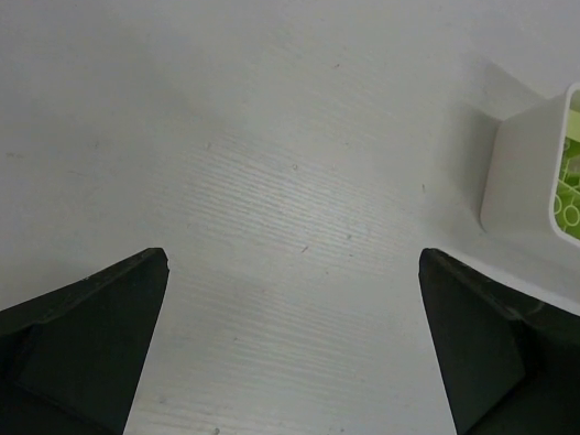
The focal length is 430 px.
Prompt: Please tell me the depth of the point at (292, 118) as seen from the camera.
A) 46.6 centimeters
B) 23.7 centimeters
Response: B

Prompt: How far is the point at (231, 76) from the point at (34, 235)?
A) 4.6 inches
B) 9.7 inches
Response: A

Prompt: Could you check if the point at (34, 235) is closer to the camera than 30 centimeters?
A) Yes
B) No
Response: A

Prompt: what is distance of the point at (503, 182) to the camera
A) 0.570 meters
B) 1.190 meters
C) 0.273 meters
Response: C

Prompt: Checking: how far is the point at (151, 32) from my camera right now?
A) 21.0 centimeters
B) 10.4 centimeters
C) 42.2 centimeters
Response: A

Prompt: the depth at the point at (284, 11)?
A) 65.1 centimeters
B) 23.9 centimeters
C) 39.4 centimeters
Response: B

